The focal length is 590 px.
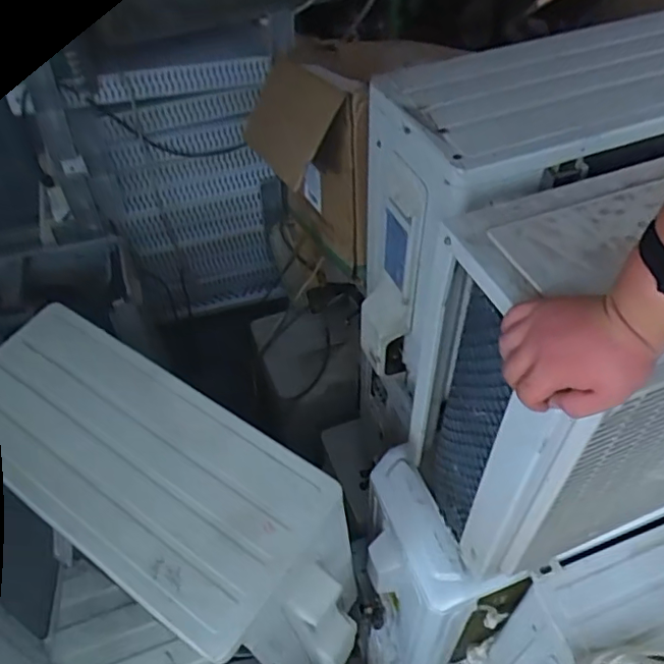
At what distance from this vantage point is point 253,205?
176.3 centimetres

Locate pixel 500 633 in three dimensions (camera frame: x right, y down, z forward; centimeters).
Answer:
(31.1, 55.7, 109.0)

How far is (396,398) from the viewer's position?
3.635 feet

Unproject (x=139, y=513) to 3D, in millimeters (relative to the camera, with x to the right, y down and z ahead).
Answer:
(-276, 260, 844)

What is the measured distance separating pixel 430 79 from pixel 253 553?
69.6 centimetres

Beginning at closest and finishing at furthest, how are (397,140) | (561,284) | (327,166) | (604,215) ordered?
(561,284)
(604,215)
(397,140)
(327,166)

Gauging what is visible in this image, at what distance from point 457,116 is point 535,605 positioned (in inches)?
28.84

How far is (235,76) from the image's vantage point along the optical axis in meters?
1.51

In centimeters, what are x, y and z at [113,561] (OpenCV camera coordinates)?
(-29.7, 31.2, 80.2)

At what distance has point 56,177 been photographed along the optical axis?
1521 millimetres

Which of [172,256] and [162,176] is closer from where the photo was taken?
[162,176]

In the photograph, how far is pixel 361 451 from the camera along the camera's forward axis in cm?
168.7

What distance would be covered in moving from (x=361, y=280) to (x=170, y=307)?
0.88 meters

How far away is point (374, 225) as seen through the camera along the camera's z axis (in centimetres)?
96.6

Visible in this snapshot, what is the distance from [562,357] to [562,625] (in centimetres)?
56.7

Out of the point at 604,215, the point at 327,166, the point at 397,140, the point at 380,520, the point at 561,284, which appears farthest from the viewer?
the point at 327,166

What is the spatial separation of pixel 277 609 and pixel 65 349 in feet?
1.84

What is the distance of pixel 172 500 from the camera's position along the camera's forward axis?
2.805ft

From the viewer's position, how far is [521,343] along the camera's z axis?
20.75 inches

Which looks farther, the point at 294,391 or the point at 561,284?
the point at 294,391

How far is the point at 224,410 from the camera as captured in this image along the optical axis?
3.056 feet

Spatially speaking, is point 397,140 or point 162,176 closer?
point 397,140

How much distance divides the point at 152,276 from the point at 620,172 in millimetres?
1415
